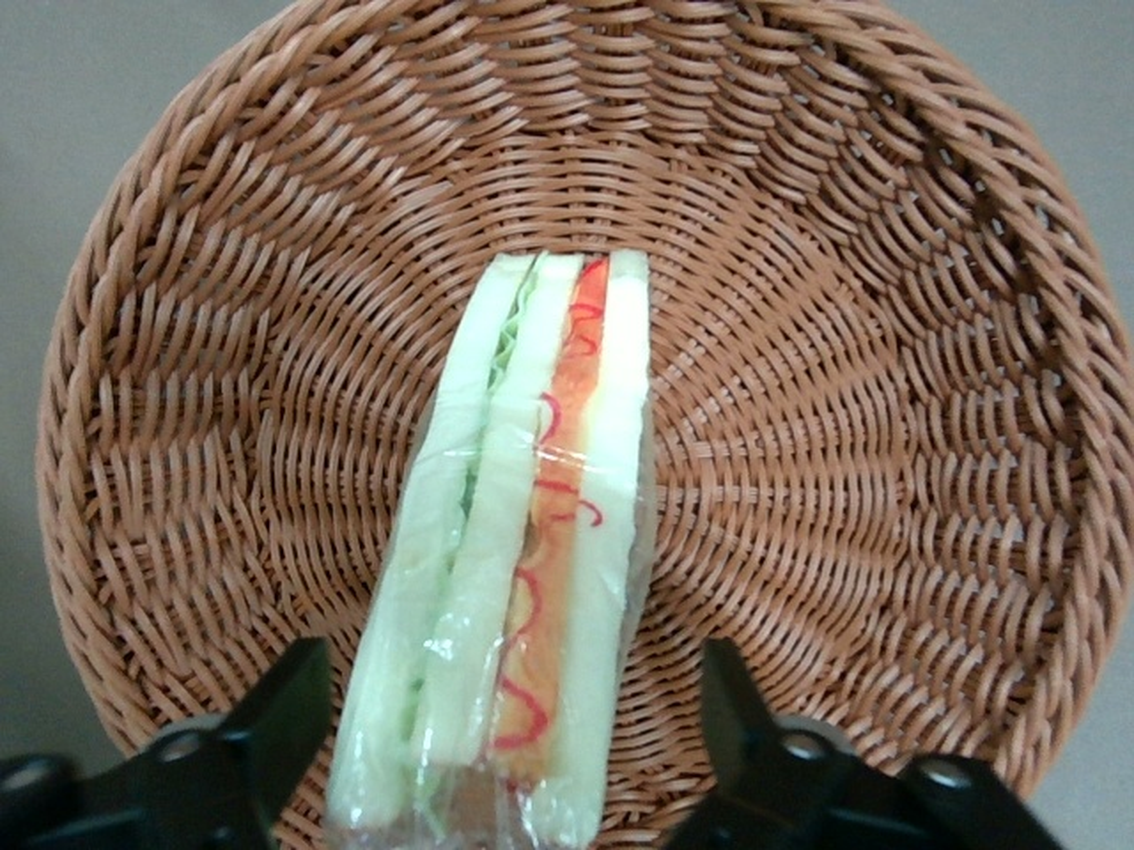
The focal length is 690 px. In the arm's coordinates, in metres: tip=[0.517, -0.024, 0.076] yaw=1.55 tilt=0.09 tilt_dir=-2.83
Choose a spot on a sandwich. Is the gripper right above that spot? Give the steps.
Sandwich: pixel (512, 585)
Spot straight below the gripper: (520, 654)
Gap right in the picture ≈ 0.002 m
Gap up in the picture ≈ 0.027 m
Picture right, in the arm's axes = (cos(yaw), sin(yaw)) = (cos(1.55), sin(1.55)) = (0.021, 1.000)
Picture up, in the arm's axes = (-sin(yaw), cos(yaw)) = (-1.000, 0.021)
Move = gap right * picture right + gap up * picture up = 0.002 * (0.021, 1.000) + 0.027 * (-1.000, 0.021) = (-0.027, 0.003) m
Target = tip + move = (0.517, -0.024) + (-0.027, 0.003) = (0.490, -0.021) m
Distance to move = sqrt((-0.027)^2 + 0.003^2) = 0.027 m
Lined up (within 0.02 m)? 0.027 >= 0.02, so no
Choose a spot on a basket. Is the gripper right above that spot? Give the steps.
Basket: pixel (922, 443)
Spot straight below the gripper: (520, 654)
Gap right in the picture ≈ 0.121 m
Gap up in the picture ≈ 0.044 m
Picture right, in the arm's axes = (cos(yaw), sin(yaw)) = (cos(1.55), sin(1.55)) = (0.021, 1.000)
Picture up, in the arm's axes = (-sin(yaw), cos(yaw)) = (-1.000, 0.021)
Move = gap right * picture right + gap up * picture up = 0.121 * (0.021, 1.000) + 0.044 * (-1.000, 0.021) = (-0.041, 0.122) m
Target = tip + move = (0.517, -0.024) + (-0.041, 0.122) = (0.476, 0.098) m
Distance to move = sqrt((-0.041)^2 + 0.122^2) = 0.129 m
Lined up (within 0.02 m)? 0.129 >= 0.02, so no
